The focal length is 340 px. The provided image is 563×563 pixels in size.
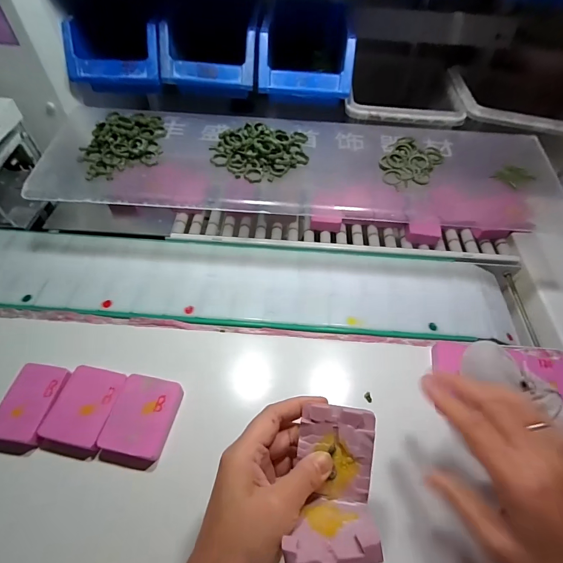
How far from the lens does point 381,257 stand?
0.44m

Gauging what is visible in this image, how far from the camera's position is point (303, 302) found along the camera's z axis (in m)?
0.40

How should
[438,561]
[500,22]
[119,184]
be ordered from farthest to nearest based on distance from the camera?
1. [500,22]
2. [119,184]
3. [438,561]

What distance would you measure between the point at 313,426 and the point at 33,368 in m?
0.28

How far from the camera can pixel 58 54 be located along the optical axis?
45.6 centimetres

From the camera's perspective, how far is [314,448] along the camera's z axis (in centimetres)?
24.6

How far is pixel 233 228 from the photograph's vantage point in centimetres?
48.9

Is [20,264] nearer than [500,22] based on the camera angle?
Yes

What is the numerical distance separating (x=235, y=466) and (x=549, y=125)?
0.56 metres

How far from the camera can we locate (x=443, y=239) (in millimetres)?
483

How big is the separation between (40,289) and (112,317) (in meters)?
0.10

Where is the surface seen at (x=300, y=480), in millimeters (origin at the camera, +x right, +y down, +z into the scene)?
(13, 134, 219)

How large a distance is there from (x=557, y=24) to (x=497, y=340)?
0.45 m

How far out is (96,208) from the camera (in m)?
0.51

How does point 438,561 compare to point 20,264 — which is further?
point 20,264

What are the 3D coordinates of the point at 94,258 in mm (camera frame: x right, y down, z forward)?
(-240, -28, 439)

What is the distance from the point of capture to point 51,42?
0.45 metres

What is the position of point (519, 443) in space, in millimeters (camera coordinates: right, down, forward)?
(155, 106, 212)

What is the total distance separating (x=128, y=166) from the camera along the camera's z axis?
39.7 cm

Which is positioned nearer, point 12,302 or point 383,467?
point 383,467

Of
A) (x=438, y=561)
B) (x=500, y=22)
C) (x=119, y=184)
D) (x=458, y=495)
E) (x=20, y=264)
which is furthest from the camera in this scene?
(x=500, y=22)

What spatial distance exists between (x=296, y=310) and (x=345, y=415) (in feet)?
0.55

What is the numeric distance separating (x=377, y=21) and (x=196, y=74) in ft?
1.03
